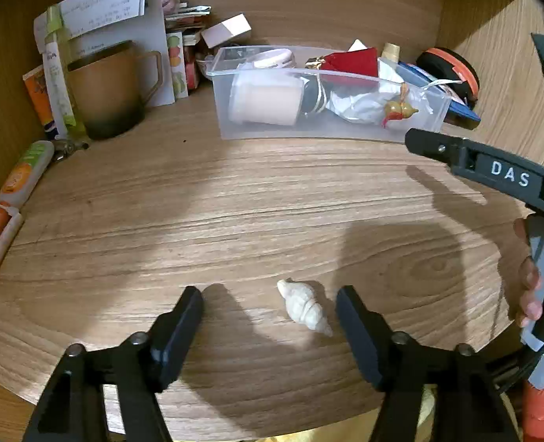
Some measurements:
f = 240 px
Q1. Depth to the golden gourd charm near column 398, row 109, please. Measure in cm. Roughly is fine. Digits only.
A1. 20

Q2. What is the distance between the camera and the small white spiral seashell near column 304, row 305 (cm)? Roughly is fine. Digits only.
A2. 12

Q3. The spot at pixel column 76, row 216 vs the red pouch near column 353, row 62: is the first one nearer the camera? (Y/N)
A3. Y

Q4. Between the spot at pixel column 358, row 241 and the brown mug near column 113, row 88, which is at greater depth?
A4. brown mug near column 113, row 88

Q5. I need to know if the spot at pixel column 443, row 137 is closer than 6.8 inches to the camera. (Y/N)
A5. Y

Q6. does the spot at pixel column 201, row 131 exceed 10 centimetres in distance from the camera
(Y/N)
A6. Y

